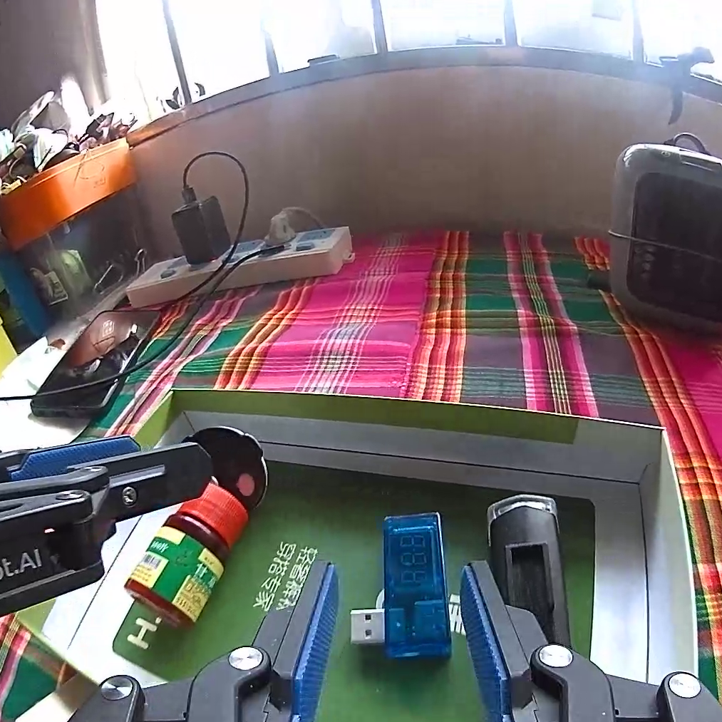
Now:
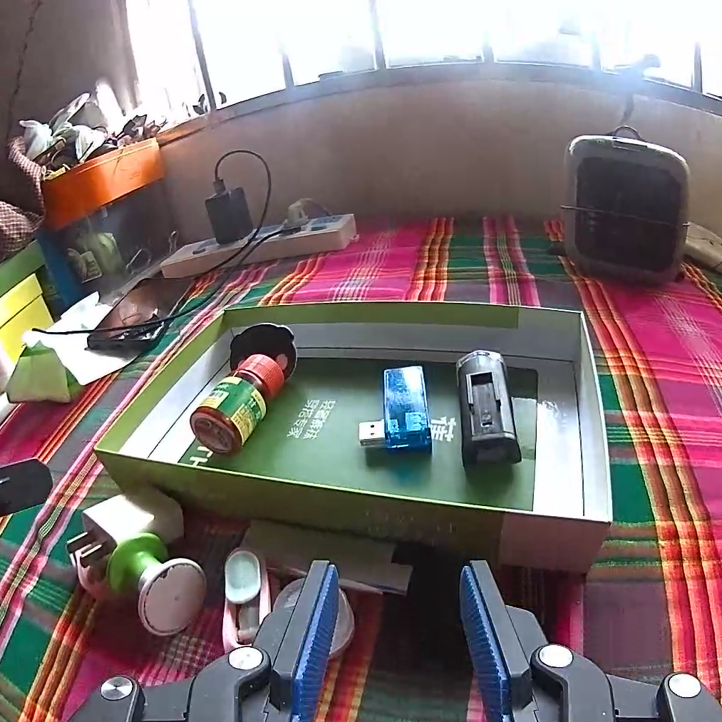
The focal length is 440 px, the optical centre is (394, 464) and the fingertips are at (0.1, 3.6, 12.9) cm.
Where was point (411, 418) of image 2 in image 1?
[423, 611]
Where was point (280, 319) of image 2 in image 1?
[244, 410]
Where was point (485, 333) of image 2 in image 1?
[525, 445]
